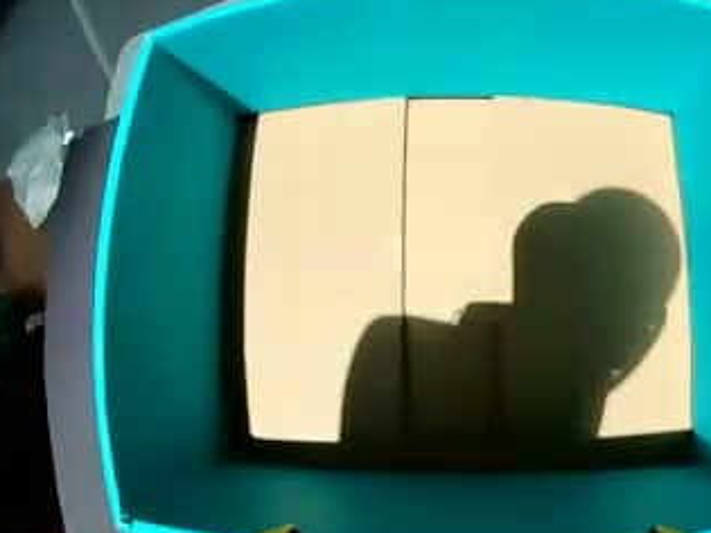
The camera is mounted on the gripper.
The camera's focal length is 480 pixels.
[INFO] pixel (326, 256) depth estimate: 35.4 cm
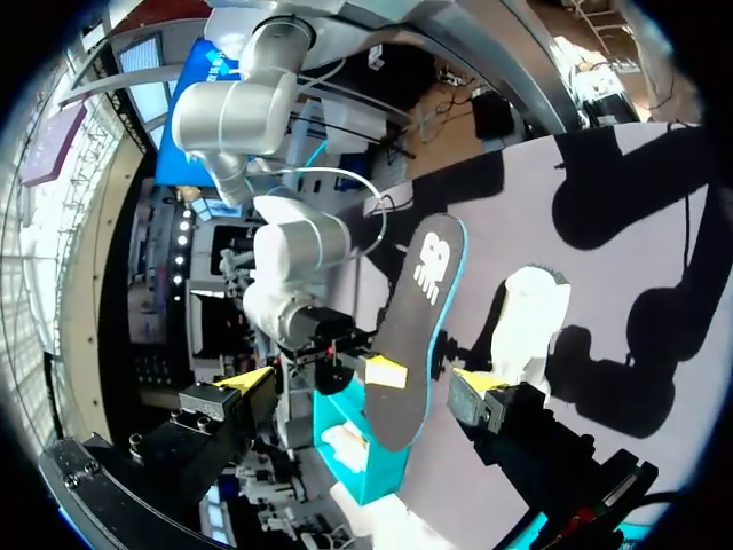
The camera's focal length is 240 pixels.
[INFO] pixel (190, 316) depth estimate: 400.3 cm
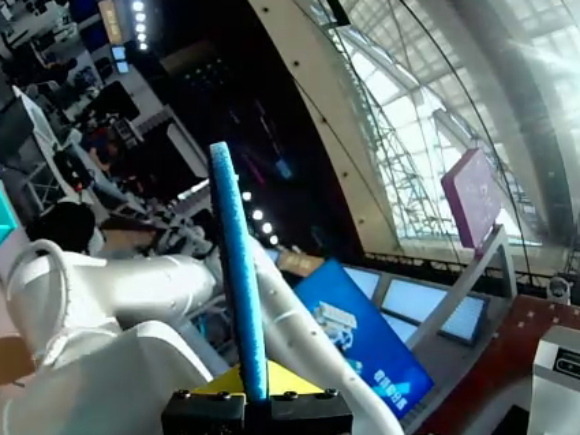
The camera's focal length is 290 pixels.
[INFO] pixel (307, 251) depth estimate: 589.9 cm
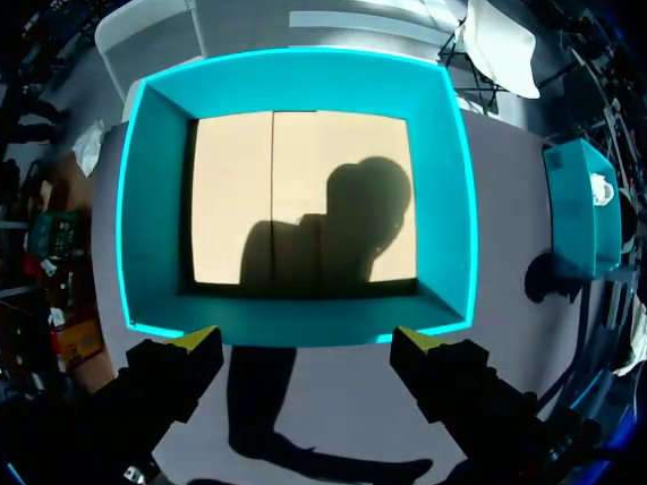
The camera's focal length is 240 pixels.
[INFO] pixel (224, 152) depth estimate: 31.9 cm
